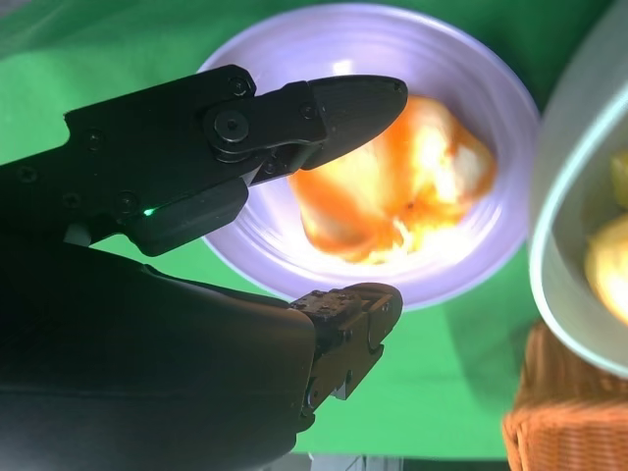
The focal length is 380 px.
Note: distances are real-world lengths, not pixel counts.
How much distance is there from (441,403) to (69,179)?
40.1 cm

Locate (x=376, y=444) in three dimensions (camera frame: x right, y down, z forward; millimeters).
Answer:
(73, 270, 485)

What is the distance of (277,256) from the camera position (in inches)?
10.45

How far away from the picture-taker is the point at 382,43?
0.166 m

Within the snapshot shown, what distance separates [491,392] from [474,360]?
56 millimetres

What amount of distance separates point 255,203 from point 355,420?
323 millimetres

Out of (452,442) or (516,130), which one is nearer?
(516,130)

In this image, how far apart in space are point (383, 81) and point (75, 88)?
0.191m

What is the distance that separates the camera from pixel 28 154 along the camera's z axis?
24.8cm

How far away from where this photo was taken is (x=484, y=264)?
221 millimetres

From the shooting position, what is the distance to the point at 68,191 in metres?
0.067

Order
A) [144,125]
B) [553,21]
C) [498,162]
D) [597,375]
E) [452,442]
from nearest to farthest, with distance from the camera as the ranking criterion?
[144,125] < [553,21] < [498,162] < [597,375] < [452,442]

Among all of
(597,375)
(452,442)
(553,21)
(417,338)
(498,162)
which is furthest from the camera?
(452,442)

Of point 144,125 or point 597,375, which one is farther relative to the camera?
point 597,375

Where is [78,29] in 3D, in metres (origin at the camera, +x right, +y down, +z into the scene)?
(-0.120, -0.102, 0.188)

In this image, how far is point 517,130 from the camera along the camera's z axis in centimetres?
17.4

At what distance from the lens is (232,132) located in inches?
3.06

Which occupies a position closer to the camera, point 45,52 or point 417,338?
point 45,52

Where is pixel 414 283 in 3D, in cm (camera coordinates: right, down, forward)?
(6.1, 3.1, 24.5)

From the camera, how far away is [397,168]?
164 mm

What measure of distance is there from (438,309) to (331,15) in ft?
0.700

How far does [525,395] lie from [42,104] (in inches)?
13.57

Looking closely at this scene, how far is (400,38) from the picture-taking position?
0.162 m
